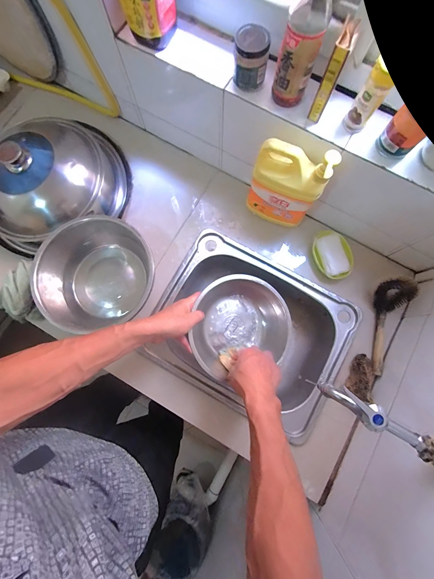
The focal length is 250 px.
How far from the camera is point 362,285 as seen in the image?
636 mm

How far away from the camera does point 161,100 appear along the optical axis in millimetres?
750

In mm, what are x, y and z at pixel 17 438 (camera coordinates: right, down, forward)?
(-369, 275, 468)

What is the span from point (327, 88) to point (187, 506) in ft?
4.898

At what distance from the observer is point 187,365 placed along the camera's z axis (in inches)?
24.26

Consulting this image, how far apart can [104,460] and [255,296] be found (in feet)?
1.445

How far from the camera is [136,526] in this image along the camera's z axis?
43.3 cm

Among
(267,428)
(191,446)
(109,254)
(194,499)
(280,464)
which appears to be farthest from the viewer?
(191,446)

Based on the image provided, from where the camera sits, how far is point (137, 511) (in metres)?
0.451

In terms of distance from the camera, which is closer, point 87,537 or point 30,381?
point 87,537

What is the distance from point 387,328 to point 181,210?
626 mm

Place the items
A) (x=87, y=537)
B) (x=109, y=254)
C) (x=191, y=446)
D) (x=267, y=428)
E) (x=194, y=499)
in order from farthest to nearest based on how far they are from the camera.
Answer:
(x=191, y=446) → (x=194, y=499) → (x=109, y=254) → (x=267, y=428) → (x=87, y=537)

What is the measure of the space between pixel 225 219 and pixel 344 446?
631 millimetres

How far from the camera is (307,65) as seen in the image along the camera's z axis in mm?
405

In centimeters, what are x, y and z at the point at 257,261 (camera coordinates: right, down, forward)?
(10.7, -7.5, 67.5)

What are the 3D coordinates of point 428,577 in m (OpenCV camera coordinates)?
(0.298, 0.406, 0.357)

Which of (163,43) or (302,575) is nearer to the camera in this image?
(302,575)

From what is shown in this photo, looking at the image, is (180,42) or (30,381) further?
(180,42)

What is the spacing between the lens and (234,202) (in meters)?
0.700

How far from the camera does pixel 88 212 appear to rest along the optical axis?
0.622m

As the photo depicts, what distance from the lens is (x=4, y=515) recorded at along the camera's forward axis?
247 millimetres

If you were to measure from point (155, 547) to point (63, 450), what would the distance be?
109.7 cm

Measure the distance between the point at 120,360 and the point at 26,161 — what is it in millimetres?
503
